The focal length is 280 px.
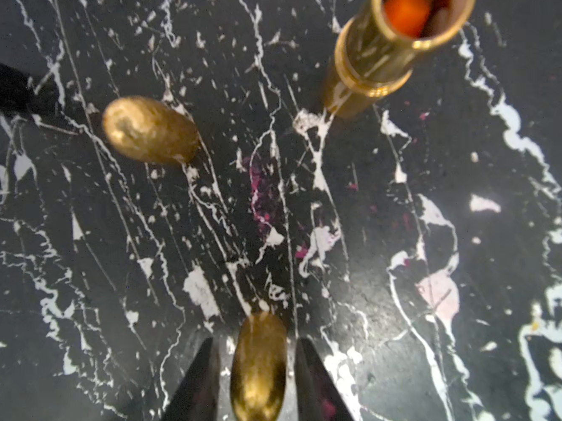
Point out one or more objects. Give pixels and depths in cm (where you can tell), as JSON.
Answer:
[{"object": "gold cap", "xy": [257, 381]}, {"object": "uncapped lipstick", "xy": [390, 44], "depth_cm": 5.4}]

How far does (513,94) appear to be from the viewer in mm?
104

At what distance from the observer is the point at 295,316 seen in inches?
4.52

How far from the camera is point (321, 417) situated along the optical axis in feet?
0.22

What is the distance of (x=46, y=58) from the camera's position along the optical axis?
10.2 cm

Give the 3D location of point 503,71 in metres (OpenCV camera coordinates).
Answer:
(0.078, -0.046, 0.103)

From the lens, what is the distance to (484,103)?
0.344 ft

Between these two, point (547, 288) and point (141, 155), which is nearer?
point (141, 155)

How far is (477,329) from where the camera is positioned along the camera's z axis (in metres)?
0.12

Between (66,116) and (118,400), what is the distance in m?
0.11

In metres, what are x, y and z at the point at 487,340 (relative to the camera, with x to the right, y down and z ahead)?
(0.077, 0.046, 0.116)

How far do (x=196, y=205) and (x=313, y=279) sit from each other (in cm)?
5.3

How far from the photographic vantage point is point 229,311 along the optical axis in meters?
0.12

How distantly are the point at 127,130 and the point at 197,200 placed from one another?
41 millimetres

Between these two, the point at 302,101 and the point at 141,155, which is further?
the point at 302,101

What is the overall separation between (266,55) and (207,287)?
8.7 centimetres

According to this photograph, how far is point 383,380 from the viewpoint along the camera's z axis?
118 millimetres
